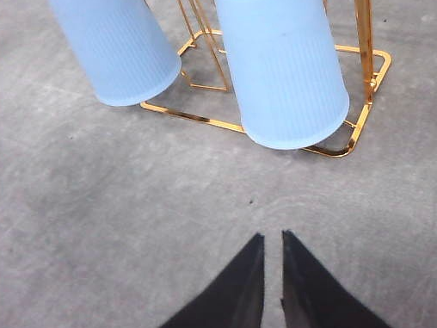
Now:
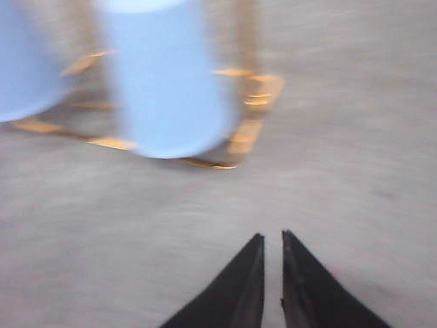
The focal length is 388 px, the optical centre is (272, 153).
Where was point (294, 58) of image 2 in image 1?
[414, 28]
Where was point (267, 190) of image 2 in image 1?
[388, 182]
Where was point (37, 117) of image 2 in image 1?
[154, 99]
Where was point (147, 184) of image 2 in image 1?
[261, 170]
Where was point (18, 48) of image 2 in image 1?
[141, 35]
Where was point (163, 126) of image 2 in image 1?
[284, 115]
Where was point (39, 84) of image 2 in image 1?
[159, 69]
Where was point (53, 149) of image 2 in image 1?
[171, 130]
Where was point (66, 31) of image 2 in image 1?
[174, 8]
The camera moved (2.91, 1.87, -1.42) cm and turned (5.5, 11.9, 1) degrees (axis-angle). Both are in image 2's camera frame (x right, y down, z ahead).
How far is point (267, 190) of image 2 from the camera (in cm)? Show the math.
Same point in image 1: (388, 182)
Lens distortion: small
Without the rotation = (388, 182) rotated by (-5.5, -11.9, -1) degrees = (306, 217)
Shift in x = 306 - 267 = 39 px
Pixels from centre = 306 - 272 = 34 px
Depth = (focal length * move right - pixels from centre * move ahead) / shift = (388 * 2.91 - 34 * (-1.42)) / 39 = (1129.08 - (-48.28)) / 39 = 1177.36 / 39 = 30.2 cm
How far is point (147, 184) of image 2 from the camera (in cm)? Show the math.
Same point in image 1: (261, 170)
Lens distortion: small
Without the rotation = (261, 170) rotated by (-5.5, -11.9, -1) degrees = (179, 210)
Shift in x = 179 - 147 = 32 px
Pixels from centre = 179 - 272 = -93 px
Depth = (focal length * move right - pixels from centre * move ahead) / shift = (388 * 2.91 - (-93) * (-1.42)) / 32 = (1129.08 - 132.06) / 32 = 997.02 / 32 = 31.2 cm
